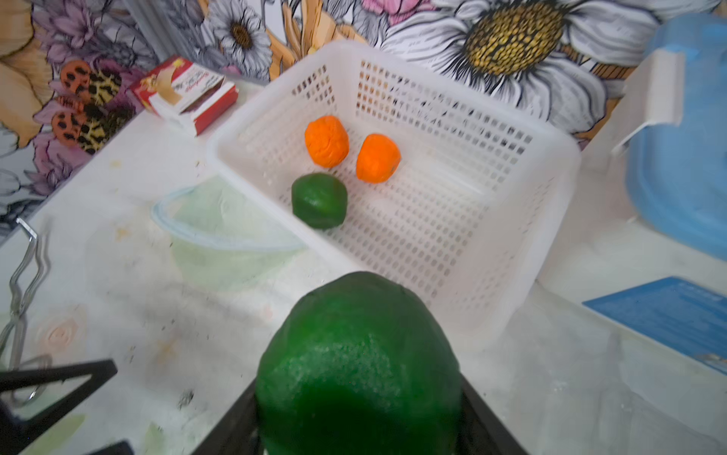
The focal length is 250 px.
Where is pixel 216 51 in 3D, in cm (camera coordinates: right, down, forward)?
(-29.7, -36.3, 53.6)

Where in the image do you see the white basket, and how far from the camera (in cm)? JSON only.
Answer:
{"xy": [510, 276], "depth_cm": 21.5}

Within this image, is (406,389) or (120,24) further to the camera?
(120,24)

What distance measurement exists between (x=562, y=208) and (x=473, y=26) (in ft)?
0.83

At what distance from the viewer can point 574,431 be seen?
0.839 ft

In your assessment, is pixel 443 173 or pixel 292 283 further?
pixel 443 173

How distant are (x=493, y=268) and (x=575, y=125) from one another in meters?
0.28

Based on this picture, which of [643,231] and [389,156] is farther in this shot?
[389,156]

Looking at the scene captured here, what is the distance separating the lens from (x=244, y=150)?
31.9 cm

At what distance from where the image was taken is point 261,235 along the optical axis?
1.160 feet

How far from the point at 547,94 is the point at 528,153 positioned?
12.3cm

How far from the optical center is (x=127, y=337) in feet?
0.99

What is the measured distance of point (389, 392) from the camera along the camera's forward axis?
6.5 cm

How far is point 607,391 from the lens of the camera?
0.886ft

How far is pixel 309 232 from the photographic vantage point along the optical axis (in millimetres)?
238

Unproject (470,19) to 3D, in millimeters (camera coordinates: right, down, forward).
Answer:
(147, -261, 329)

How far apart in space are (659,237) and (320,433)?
0.834 feet

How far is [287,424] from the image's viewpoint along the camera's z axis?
6.9 centimetres
